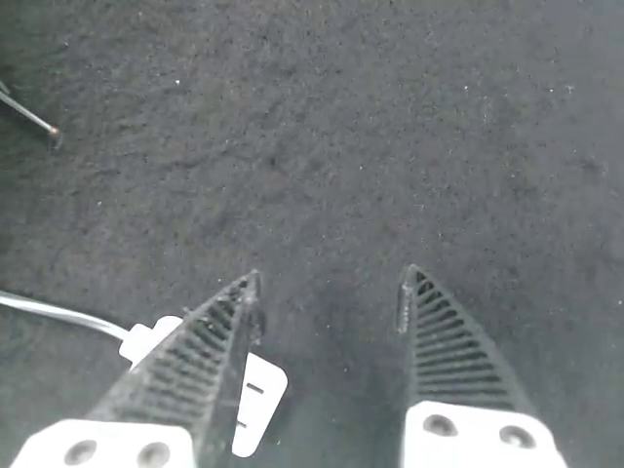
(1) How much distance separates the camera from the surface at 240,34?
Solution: 0.192 m
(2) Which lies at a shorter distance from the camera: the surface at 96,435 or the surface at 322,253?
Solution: The surface at 96,435
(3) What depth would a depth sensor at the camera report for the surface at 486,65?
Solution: 0.215 m
